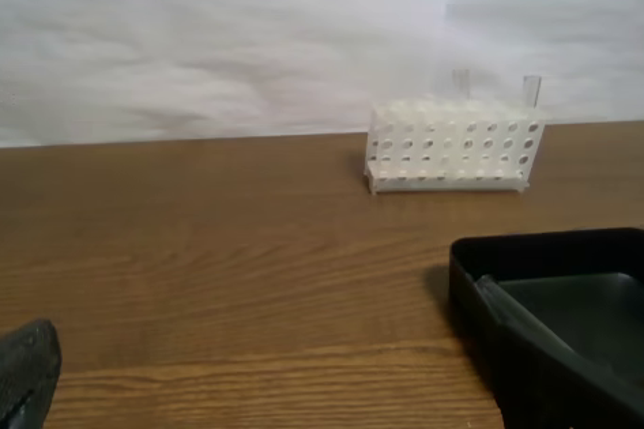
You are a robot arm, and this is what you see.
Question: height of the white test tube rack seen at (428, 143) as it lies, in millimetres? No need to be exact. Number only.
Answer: 90

